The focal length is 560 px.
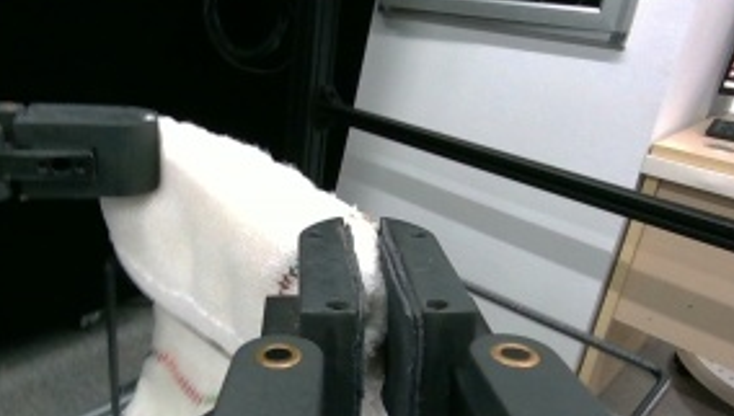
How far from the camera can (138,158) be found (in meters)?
0.17

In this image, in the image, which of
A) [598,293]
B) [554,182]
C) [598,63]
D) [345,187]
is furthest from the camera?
[345,187]

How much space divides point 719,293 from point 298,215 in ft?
4.30

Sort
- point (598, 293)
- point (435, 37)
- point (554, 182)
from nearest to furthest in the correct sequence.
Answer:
point (554, 182) → point (598, 293) → point (435, 37)

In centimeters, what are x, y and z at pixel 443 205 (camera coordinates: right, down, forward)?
(20.4, -0.5, 156.8)

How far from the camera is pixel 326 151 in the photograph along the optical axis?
5.136 ft

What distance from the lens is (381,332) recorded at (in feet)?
0.31

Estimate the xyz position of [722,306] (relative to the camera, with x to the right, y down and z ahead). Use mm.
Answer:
(726, 204, 1218)

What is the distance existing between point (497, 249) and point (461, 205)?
0.15m

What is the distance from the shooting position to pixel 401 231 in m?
0.11

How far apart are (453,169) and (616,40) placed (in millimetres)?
490

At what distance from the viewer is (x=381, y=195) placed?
169.7 cm

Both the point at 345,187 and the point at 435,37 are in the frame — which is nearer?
the point at 435,37

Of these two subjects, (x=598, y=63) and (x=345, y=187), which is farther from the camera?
(x=345, y=187)

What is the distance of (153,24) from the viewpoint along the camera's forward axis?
3.985 feet

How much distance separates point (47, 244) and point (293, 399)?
4.910 feet

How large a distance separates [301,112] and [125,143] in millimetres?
1244

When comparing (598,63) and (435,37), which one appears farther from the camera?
(435,37)

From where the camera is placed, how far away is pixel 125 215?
17.8 cm

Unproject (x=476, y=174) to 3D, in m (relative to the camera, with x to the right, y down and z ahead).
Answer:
(0.277, -0.084, 1.480)

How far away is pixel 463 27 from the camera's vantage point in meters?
1.40

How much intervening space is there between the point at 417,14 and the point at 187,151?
1401 mm

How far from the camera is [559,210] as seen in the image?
136.0 cm
